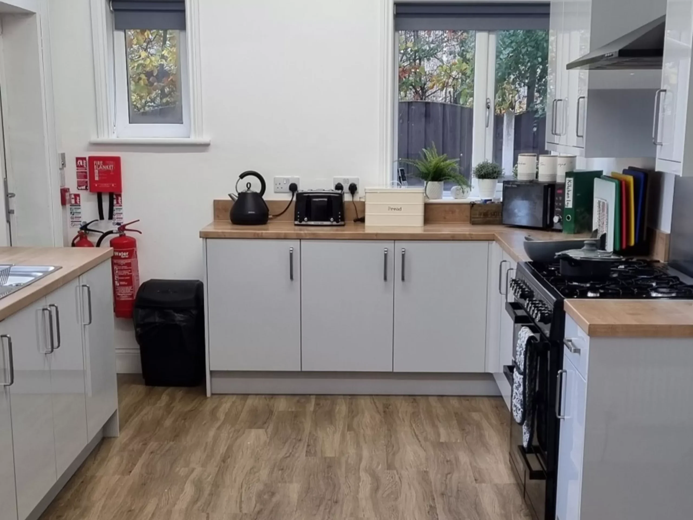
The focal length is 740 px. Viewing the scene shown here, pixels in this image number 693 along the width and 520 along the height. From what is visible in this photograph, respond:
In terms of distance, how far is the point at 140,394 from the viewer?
3.92 meters

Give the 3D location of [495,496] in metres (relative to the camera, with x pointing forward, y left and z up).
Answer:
(2.85, -0.58, -0.92)

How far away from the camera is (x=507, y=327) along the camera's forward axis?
11.4 ft

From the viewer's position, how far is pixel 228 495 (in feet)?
9.41

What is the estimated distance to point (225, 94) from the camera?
4.06m

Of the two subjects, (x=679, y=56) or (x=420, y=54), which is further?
(x=420, y=54)

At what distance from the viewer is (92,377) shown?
3.02 meters

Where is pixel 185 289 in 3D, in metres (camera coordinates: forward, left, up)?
(3.96, 0.87, -0.16)

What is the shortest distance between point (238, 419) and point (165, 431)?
0.36m

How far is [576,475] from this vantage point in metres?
2.13

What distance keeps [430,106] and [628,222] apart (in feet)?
5.18

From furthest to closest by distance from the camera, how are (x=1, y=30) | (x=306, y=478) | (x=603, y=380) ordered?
(x=1, y=30) → (x=306, y=478) → (x=603, y=380)

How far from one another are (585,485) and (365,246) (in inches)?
73.7

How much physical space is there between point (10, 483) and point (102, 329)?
0.98m

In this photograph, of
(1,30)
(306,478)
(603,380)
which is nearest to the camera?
(603,380)

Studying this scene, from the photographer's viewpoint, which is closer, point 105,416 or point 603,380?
point 603,380

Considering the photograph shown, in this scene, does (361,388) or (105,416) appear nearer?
(105,416)

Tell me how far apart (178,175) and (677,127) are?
9.03 feet

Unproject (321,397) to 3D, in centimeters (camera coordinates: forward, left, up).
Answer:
(390, 13, -73)

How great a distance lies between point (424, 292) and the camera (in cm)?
376

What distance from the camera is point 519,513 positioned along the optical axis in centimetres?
273

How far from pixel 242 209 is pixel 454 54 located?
4.97ft

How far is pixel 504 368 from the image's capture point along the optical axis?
2996 mm
